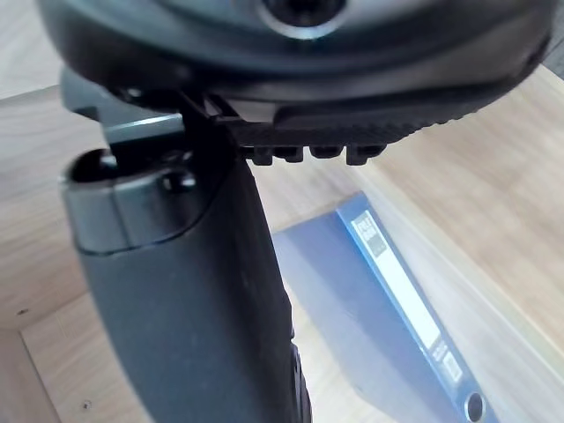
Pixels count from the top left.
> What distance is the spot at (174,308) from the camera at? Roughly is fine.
50 mm.
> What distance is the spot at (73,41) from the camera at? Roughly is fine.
40 mm.
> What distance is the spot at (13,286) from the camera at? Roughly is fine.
313 mm.
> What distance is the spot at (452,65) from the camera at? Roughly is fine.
44 mm.
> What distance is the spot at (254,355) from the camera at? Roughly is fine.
60 mm.
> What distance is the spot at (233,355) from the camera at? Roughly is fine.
56 mm.
